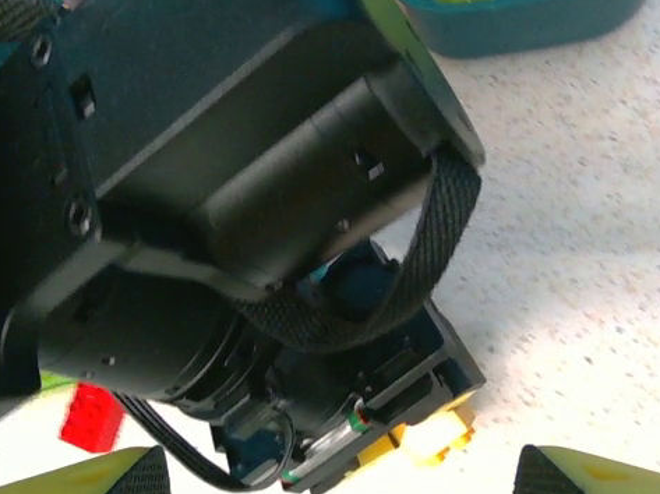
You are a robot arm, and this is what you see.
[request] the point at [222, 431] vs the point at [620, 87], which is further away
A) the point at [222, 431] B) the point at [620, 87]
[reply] B
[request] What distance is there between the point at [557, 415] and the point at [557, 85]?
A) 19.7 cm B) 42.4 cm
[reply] A
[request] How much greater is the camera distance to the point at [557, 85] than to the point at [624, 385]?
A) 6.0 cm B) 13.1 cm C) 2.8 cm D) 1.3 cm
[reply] A
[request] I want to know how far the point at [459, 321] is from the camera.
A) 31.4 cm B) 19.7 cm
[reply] A
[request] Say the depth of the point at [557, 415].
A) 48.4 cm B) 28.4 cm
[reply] B
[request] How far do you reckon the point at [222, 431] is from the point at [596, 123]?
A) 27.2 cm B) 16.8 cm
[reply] A
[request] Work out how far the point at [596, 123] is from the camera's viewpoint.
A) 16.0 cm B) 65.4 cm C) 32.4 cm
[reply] C
